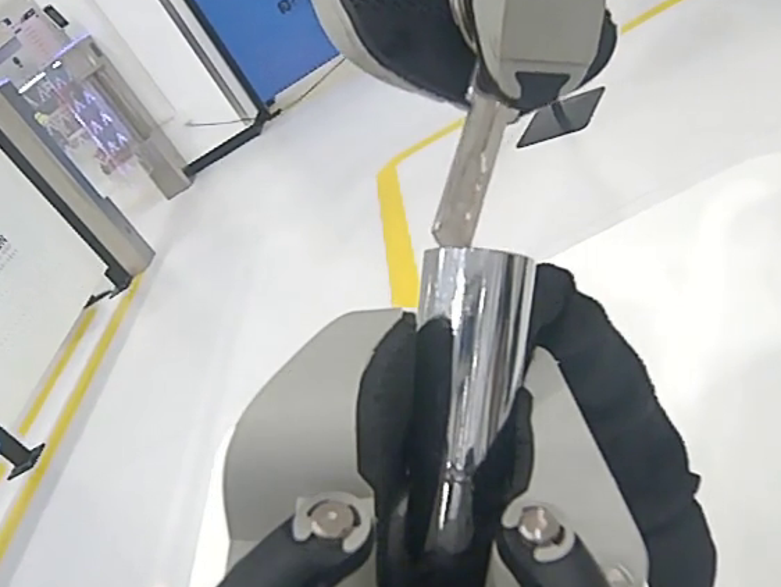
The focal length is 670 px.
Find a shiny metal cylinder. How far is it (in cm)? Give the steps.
Position in the image: (473, 313)
Edges: (454, 554), (480, 249)
Size in pixels = √((480 - 454)² + (554 - 249)²) = 306 px
Physical size ≈ 5.0 cm
Distance = focal length · physical size / size in pixels = 670 · 5.0 / 306 = 10.9 cm
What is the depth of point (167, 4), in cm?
446.1
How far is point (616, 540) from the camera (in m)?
0.095
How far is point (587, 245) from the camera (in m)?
0.607
